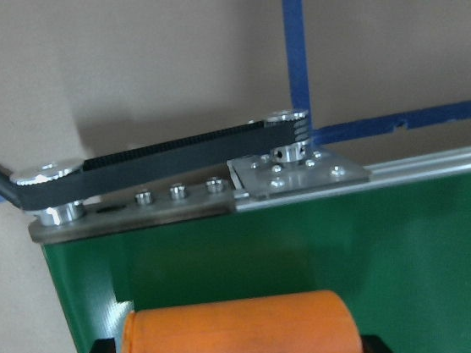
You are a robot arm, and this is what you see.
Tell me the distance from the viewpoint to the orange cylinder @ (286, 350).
5.3 inches
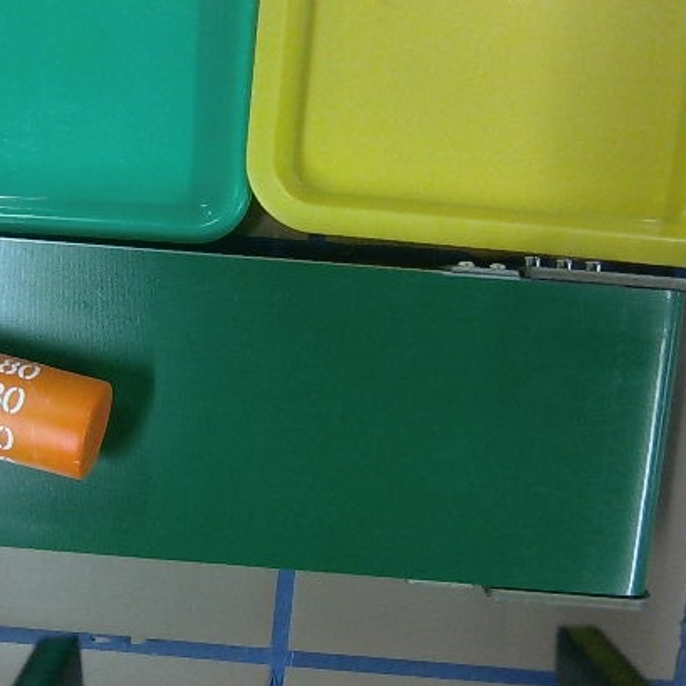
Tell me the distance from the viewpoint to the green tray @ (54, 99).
16.6 inches
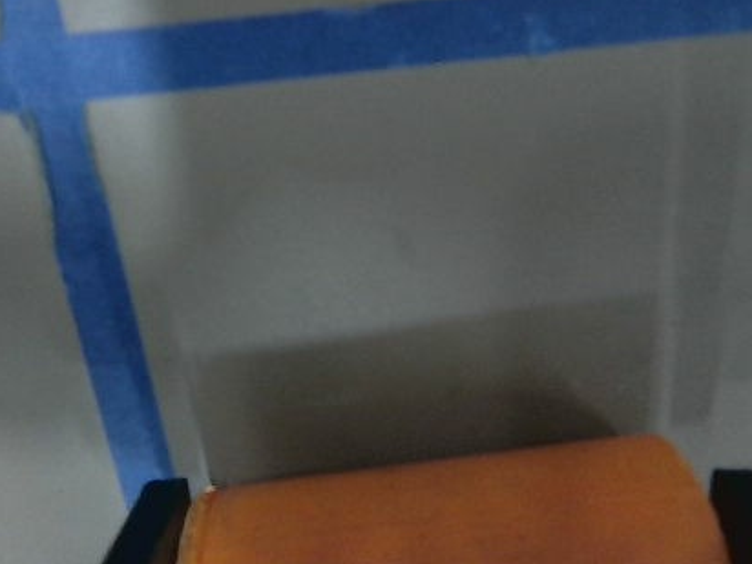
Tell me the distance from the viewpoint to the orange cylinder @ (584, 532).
5.0 inches
